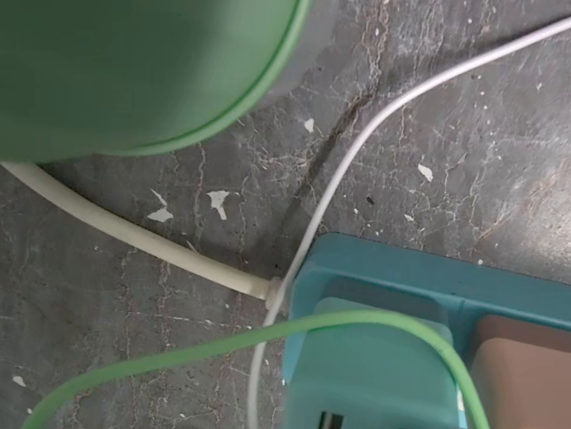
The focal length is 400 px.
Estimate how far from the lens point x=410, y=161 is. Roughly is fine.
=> Approx. 138 millimetres
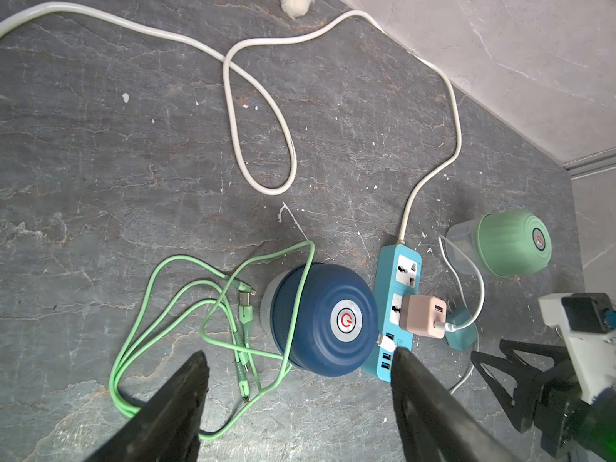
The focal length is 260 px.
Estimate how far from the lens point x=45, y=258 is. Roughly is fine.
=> Approx. 218 millimetres
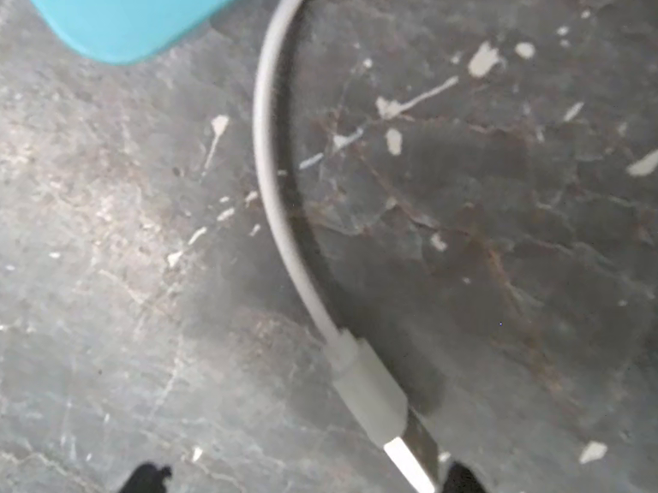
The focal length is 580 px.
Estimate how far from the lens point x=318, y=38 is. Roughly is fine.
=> Approx. 96 millimetres
